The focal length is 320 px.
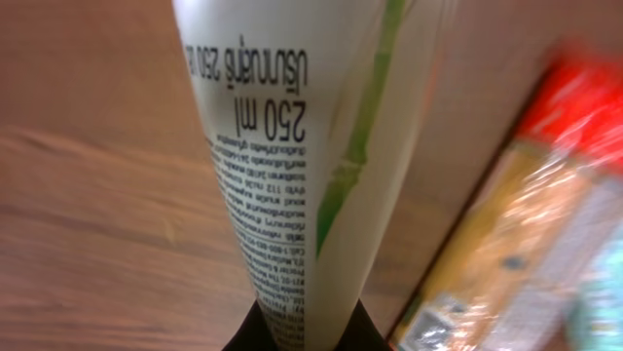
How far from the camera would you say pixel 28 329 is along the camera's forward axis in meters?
0.311

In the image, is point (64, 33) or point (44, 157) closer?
point (64, 33)

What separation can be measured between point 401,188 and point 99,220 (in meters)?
0.261

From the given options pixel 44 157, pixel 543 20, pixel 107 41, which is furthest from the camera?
pixel 44 157

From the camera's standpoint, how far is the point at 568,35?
21.3cm

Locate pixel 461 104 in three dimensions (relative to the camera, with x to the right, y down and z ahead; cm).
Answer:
(11.1, -5.0, 22.9)

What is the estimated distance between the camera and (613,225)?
20.6cm

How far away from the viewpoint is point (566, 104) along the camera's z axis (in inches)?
8.27

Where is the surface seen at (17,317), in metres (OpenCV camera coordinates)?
(-0.287, 0.141, 0.309)

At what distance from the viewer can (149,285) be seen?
0.285 metres

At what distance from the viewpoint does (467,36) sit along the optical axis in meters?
0.220

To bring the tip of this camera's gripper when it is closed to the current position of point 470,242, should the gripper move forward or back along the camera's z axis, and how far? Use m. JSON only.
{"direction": "forward", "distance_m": 0.138}

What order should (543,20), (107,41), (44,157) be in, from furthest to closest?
(44,157) > (107,41) > (543,20)

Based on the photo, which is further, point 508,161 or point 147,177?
point 147,177

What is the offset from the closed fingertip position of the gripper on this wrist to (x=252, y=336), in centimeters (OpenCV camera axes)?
(-1.0, -0.4, -3.6)

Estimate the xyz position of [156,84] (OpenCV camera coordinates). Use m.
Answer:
(-0.121, -0.071, 0.249)

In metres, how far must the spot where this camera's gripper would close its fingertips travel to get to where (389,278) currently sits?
0.185

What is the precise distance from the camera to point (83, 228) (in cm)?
28.2

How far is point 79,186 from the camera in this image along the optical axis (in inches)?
10.78

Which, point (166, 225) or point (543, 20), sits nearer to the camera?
point (543, 20)

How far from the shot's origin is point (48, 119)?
26.5cm

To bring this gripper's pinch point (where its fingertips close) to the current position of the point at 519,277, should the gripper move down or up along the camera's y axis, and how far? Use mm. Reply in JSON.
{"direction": "down", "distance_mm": 39}

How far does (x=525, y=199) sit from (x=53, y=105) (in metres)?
0.375

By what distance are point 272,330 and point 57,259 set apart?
325 mm

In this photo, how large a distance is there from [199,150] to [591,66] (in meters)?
0.291

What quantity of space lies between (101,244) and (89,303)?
0.065 m

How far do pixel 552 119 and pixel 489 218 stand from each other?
80 millimetres
